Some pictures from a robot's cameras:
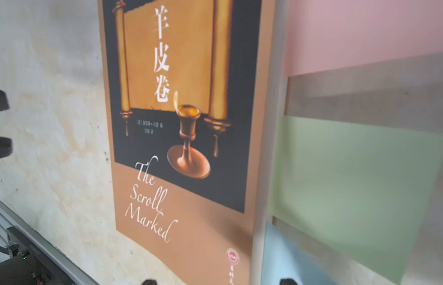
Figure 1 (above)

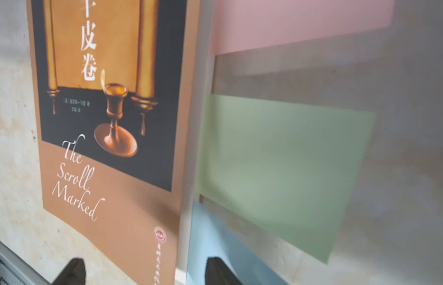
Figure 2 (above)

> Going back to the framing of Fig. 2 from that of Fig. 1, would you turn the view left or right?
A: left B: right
B
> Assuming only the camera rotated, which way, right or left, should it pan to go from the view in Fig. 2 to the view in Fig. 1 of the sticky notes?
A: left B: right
A
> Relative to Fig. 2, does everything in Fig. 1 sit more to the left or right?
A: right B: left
A
